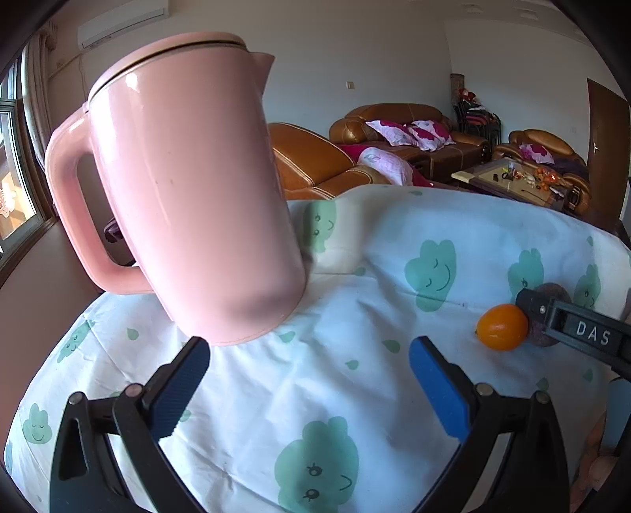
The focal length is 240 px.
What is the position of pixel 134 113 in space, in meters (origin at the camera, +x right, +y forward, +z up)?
(-0.091, 0.081, 0.082)

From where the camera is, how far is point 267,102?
5.824ft

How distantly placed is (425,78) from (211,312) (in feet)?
13.354

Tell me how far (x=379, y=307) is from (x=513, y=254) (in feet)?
0.435

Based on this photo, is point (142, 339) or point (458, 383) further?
point (142, 339)

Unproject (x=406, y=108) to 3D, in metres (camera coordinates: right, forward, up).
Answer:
(1.193, 2.269, 1.957)

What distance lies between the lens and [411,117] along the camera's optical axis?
2261 millimetres

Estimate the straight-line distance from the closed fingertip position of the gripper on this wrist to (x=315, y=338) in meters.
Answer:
0.043

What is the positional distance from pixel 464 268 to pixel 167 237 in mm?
223

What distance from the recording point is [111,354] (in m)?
0.158

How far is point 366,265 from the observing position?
21.0 cm

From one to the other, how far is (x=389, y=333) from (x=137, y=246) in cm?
18.7

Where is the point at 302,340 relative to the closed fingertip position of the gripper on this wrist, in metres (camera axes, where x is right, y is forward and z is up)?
(-0.004, 0.041, -0.017)

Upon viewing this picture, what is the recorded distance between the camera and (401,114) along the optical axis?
220.9 centimetres

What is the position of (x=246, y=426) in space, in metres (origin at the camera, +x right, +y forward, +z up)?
(-0.038, 0.123, -0.097)

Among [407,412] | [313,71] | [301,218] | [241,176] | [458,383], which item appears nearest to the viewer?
[458,383]

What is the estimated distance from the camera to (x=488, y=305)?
162 millimetres

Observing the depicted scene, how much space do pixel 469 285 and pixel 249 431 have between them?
0.650ft

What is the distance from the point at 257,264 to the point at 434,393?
0.442ft

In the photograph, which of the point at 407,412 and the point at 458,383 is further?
the point at 407,412

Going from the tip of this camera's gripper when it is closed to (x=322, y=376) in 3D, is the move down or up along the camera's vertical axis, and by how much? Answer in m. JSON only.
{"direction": "down", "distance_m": 0.034}

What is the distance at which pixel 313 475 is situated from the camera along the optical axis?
0.095 metres

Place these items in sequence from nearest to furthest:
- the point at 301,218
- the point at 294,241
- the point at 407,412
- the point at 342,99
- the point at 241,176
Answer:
1. the point at 407,412
2. the point at 241,176
3. the point at 294,241
4. the point at 301,218
5. the point at 342,99

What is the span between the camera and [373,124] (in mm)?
1961

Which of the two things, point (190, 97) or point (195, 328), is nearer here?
point (190, 97)

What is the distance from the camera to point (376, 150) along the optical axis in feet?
3.698

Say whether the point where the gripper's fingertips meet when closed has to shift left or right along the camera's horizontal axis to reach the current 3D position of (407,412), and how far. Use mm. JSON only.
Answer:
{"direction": "right", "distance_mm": 57}
